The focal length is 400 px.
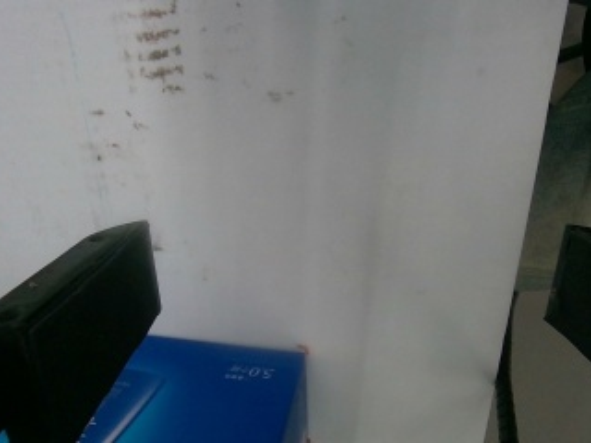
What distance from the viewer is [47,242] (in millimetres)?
325

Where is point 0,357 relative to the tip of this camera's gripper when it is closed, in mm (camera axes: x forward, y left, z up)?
(-55, 56, -12)

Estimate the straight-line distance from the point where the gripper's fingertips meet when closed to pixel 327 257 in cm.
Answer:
16.8

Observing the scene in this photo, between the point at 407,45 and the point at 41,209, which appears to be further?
the point at 41,209

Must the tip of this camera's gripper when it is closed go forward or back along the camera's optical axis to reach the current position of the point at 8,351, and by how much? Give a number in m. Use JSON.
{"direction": "back", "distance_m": 0.055}

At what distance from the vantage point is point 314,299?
29.3cm

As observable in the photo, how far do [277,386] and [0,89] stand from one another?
11.18 inches

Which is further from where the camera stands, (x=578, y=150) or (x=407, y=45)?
(x=578, y=150)

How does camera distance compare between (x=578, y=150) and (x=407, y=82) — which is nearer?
(x=407, y=82)

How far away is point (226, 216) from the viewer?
0.936 feet

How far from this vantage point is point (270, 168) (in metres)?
0.267

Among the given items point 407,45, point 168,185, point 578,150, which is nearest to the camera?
point 407,45

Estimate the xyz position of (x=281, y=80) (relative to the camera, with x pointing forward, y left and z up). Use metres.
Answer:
(0.247, 0.008, 0.087)

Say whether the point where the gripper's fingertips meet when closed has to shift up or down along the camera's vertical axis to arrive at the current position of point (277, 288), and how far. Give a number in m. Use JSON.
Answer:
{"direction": "down", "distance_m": 0.042}

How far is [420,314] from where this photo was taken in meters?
0.280

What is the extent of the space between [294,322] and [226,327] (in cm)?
5.6

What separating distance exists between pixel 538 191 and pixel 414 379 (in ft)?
0.666

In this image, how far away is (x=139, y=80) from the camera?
266 mm

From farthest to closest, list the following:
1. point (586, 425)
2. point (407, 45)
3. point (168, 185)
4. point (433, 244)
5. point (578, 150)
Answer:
point (586, 425) > point (578, 150) > point (168, 185) > point (433, 244) > point (407, 45)

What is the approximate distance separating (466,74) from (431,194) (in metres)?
0.073

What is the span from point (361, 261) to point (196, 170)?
5.07 inches

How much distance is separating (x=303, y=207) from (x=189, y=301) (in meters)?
0.122

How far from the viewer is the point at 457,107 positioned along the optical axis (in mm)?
232

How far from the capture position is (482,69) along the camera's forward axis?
0.223m

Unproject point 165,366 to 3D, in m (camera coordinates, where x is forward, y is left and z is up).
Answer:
(0.299, 0.096, -0.107)

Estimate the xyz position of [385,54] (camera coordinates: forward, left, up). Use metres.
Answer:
(0.231, -0.052, 0.097)

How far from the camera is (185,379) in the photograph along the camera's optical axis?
0.287 meters
